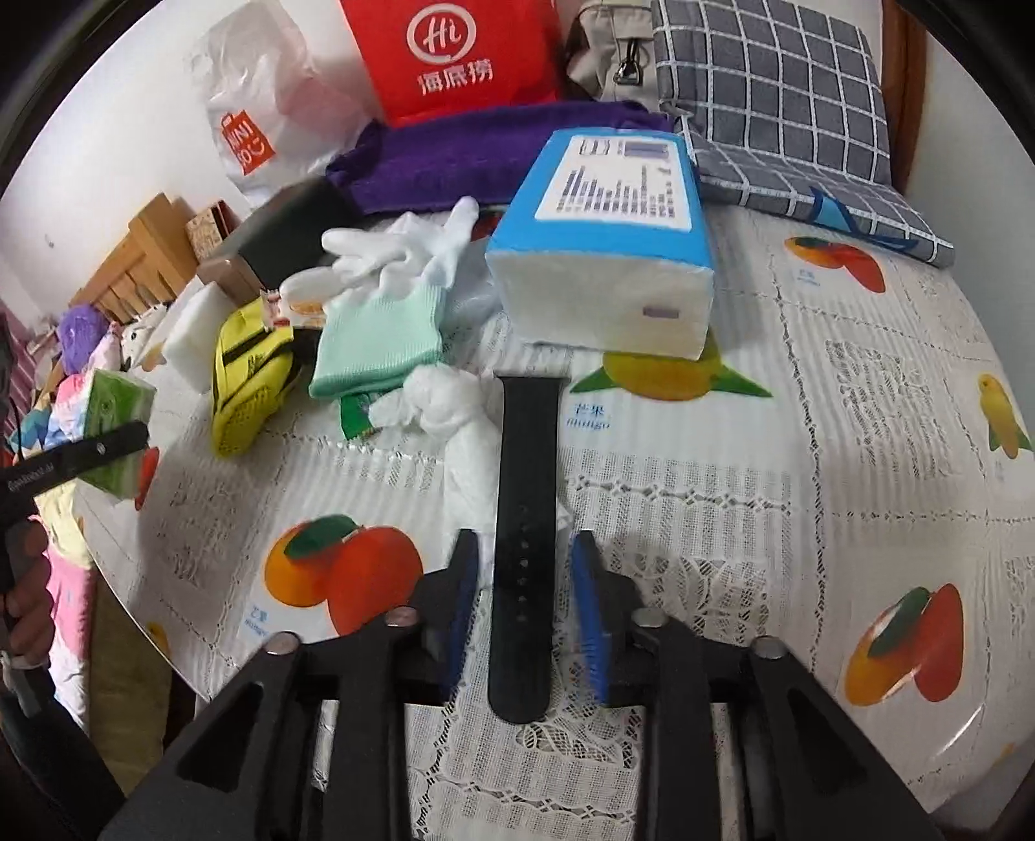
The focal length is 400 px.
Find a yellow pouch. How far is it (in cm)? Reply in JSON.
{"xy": [242, 351], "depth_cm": 20.6}
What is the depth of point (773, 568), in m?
0.117
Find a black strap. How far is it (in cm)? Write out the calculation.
Pixel: (526, 521)
Edges: (495, 549), (554, 551)
Size in the image = sqrt((554 - 495)^2 + (551 - 549)^2) = 59 px
Physical size: about 1.9 cm
Distance from the camera = focal length * physical size / size in the image = 400 * 1.9 / 59 = 12.9 cm
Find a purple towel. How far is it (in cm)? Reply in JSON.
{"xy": [490, 138], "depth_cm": 36.2}
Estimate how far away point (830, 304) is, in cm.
17.2
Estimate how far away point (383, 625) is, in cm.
7.4
